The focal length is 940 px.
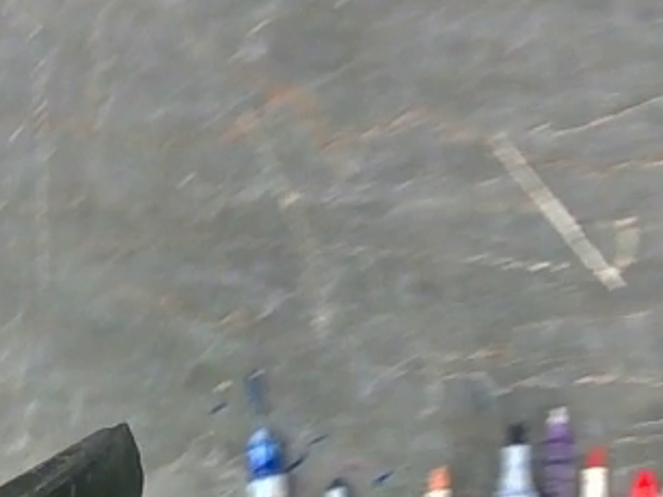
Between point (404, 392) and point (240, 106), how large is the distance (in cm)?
11.7

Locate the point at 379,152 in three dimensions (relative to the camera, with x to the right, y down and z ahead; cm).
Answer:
(1.8, -3.3, 33.3)

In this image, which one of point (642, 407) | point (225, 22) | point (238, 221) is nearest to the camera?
point (642, 407)

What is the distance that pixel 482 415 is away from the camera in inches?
11.89

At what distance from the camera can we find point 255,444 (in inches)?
11.85

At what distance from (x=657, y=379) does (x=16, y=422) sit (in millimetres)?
212

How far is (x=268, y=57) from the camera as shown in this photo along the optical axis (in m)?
0.346

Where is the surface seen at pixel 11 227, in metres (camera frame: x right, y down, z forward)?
(-0.107, -0.006, 0.330)

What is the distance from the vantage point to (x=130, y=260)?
1.065ft

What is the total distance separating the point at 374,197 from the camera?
328 mm

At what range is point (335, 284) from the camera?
31.8 cm

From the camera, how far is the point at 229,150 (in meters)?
0.336

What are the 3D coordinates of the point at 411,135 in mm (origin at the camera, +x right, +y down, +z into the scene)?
(29, -39, 335)

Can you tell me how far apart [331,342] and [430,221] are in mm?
54

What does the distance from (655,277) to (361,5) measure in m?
0.145

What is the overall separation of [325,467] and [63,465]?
0.183 meters

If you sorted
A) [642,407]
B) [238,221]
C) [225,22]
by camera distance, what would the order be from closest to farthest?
[642,407] < [238,221] < [225,22]

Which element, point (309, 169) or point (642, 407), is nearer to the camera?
point (642, 407)

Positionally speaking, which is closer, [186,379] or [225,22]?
[186,379]

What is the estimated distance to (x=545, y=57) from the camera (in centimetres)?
34.1

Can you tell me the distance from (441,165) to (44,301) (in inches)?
5.62

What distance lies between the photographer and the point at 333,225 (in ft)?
1.067
